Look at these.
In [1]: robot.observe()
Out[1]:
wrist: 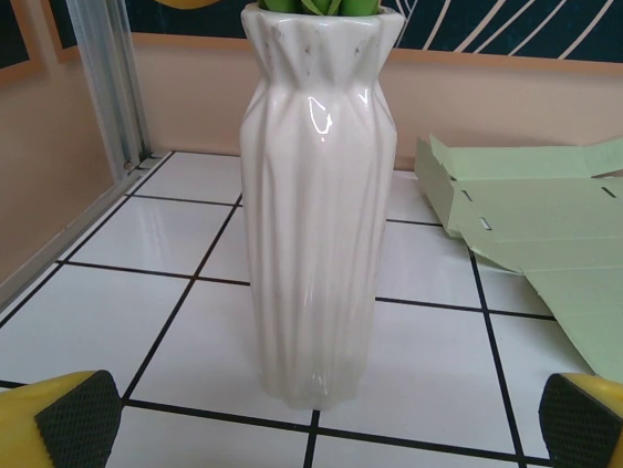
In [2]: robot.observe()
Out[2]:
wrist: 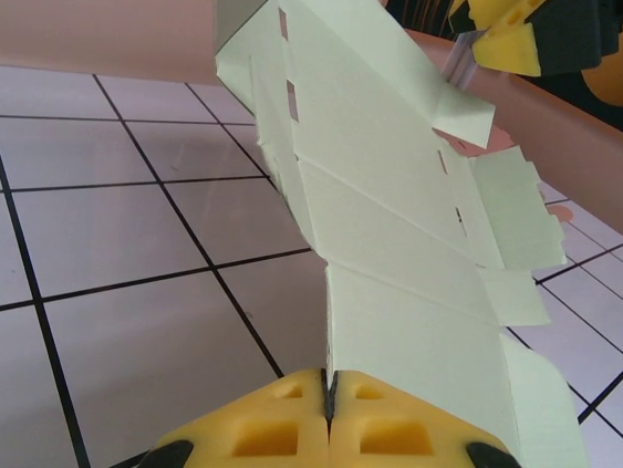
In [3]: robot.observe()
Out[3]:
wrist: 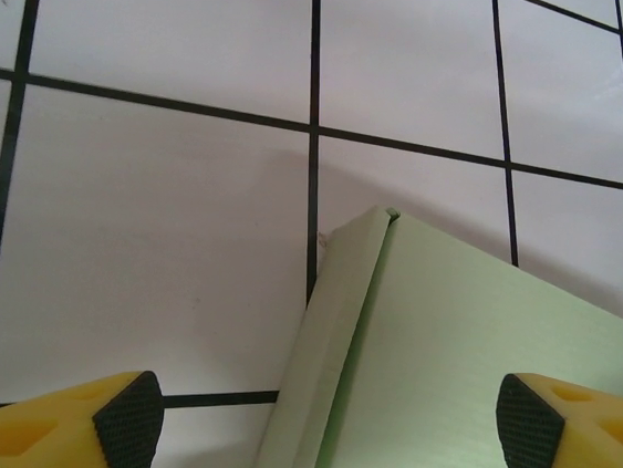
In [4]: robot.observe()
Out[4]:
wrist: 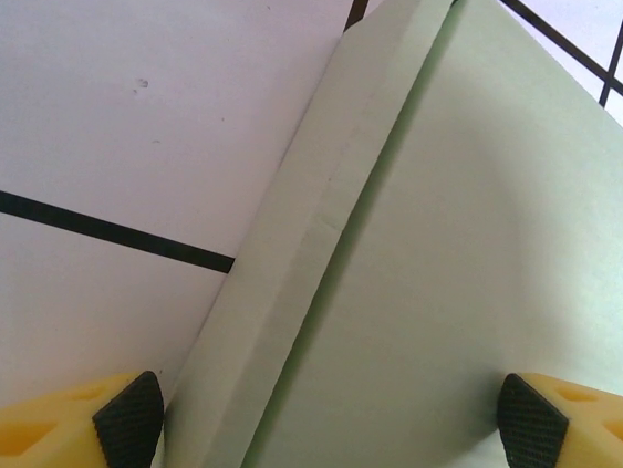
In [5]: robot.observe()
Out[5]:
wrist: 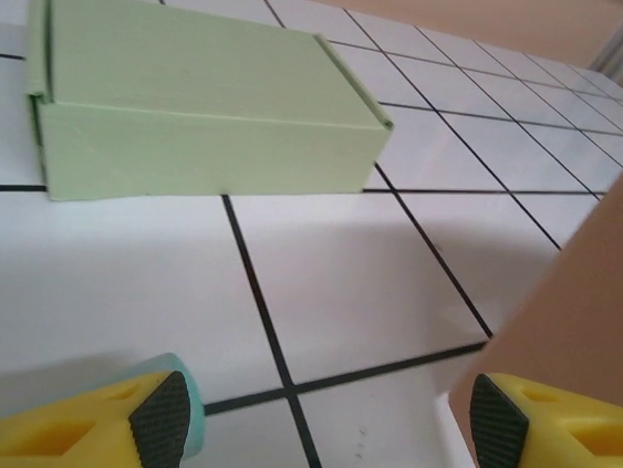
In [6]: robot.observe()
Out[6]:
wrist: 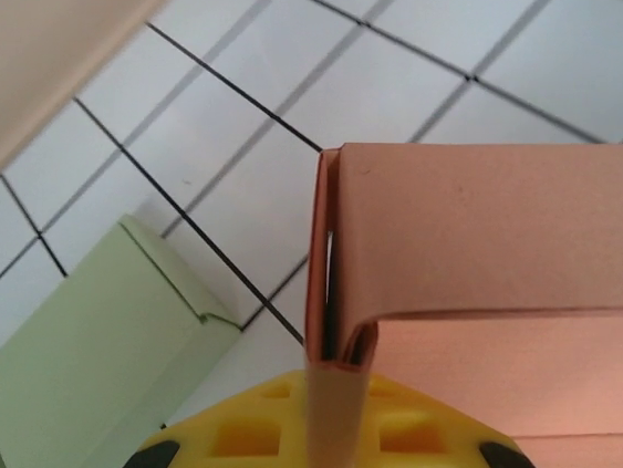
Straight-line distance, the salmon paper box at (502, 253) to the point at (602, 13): 30.4 centimetres.
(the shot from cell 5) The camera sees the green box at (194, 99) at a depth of 17.7 centimetres.
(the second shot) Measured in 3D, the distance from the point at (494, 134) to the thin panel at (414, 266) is 60.5 centimetres.
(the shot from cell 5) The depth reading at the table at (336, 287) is 18.5 centimetres.
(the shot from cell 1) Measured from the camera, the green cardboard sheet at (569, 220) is 37.9 centimetres away.
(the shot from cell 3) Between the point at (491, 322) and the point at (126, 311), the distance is 11.6 centimetres.
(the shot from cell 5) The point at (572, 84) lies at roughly 58.0 centimetres from the camera.
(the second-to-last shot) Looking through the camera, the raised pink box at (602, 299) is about 10.5 centimetres away.
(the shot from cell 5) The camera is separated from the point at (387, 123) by 21.7 centimetres.
